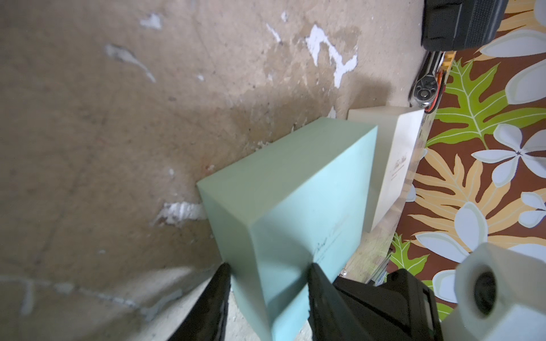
Prompt: Find the distance between the ratchet at (425, 89) and the spot at (465, 162). Tell me briefly.
Response: From the ratchet at (425, 89) to the spot at (465, 162) it is 42.4 centimeters.

Prompt: Straight-line distance, the spot at (421, 175) to the spot at (245, 126)? Tell me briefly.
Response: Between the spot at (421, 175) and the spot at (245, 126), the distance is 68.4 centimeters.

Prompt: Is the ratchet at (425, 89) at a shallower depth than the spot at (200, 285)? (Y/N)
Response: N.

